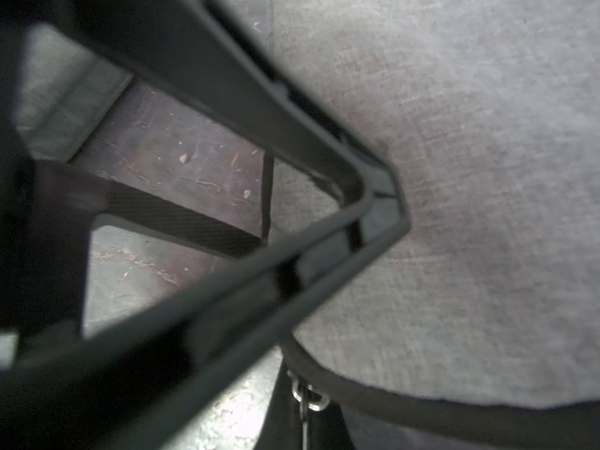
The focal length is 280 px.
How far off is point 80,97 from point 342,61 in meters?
0.158

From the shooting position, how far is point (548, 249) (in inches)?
2.61

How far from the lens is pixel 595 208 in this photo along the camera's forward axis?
0.066 m

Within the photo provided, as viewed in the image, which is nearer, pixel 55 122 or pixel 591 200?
pixel 591 200

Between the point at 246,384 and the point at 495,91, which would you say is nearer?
the point at 495,91

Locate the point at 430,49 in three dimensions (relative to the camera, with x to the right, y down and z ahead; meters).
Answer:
(0.045, -0.057, 0.093)

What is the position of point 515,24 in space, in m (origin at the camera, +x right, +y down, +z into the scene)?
(0.075, -0.065, 0.092)

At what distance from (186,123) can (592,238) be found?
182 mm

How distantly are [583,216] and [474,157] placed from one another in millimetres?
28

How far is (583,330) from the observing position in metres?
0.061

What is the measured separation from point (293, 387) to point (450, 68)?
10.4cm

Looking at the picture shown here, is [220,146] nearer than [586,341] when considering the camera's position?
No

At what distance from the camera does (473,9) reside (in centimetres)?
9.9

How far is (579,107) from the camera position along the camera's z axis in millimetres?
76

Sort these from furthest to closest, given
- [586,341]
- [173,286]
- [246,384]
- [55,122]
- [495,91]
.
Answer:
[55,122]
[173,286]
[246,384]
[495,91]
[586,341]

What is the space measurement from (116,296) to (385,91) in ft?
0.497

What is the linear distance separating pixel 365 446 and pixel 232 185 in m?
0.120

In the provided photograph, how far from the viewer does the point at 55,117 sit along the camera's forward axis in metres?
0.159

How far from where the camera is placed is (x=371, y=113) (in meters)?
0.089

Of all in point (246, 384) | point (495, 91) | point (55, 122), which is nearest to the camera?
point (495, 91)

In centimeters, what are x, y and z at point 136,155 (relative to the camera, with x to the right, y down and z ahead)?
(-9.8, -3.9, 16.7)

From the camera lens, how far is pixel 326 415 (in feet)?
0.221

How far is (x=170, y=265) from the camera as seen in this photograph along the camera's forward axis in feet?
0.460
